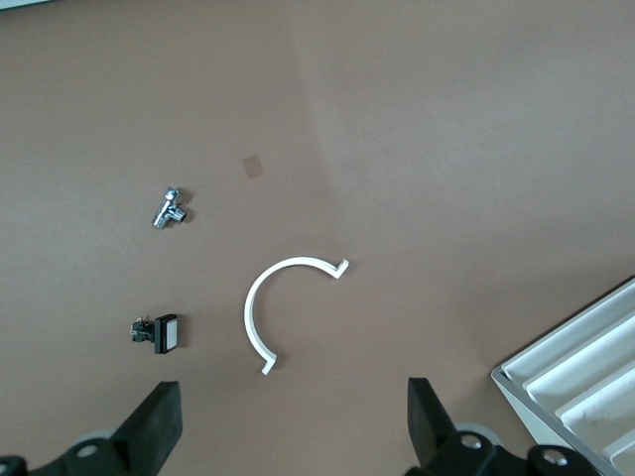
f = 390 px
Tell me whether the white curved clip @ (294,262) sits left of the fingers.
yes
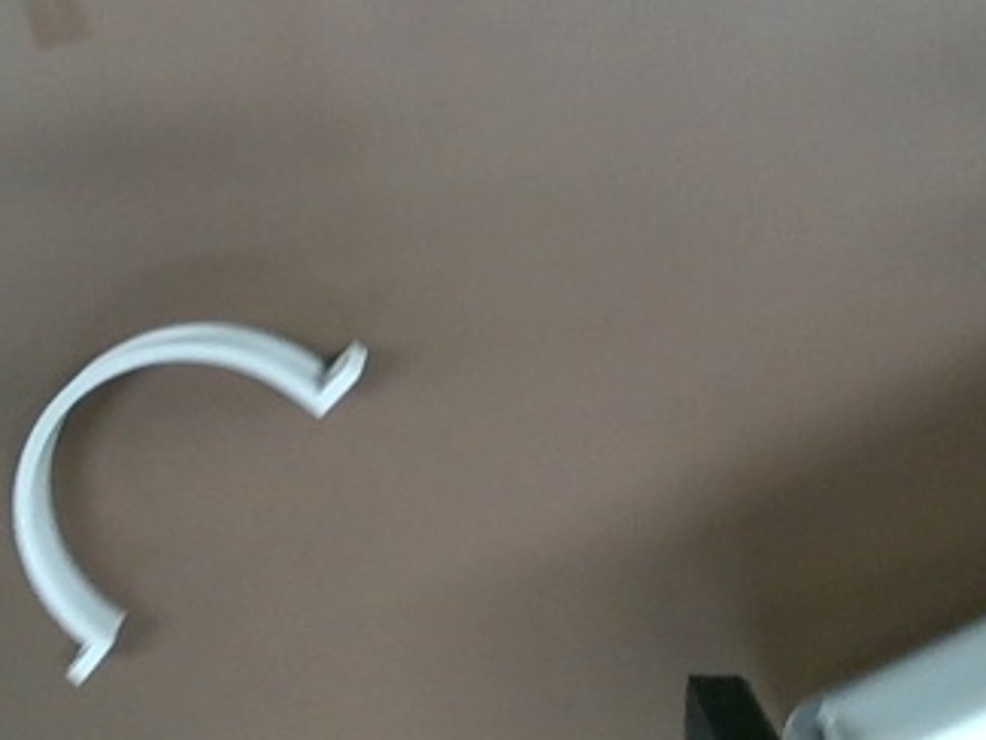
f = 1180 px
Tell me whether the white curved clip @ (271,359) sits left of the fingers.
yes
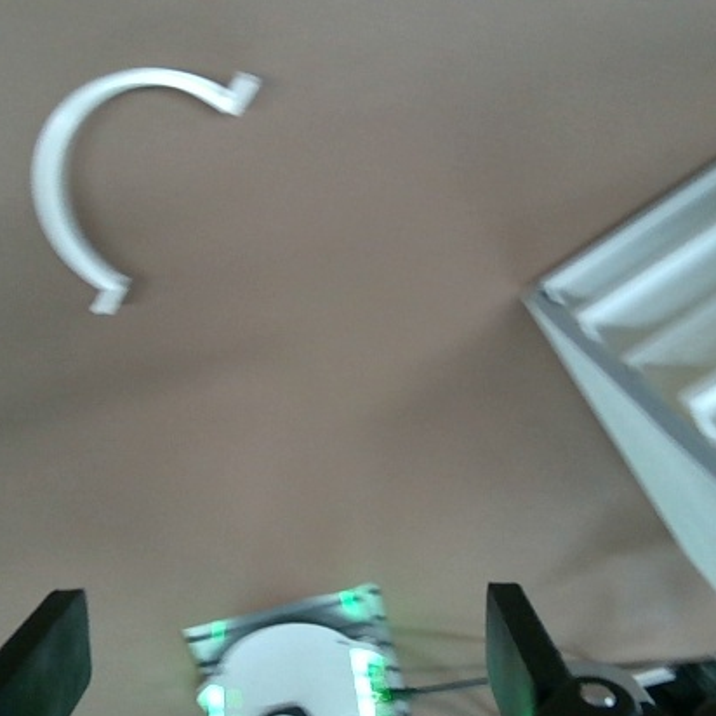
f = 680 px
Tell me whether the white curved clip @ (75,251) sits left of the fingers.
yes
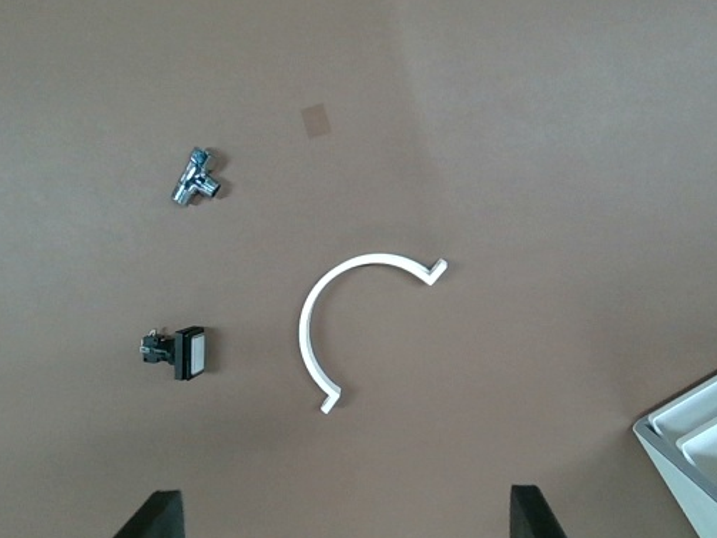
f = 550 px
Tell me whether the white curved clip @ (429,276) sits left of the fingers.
no
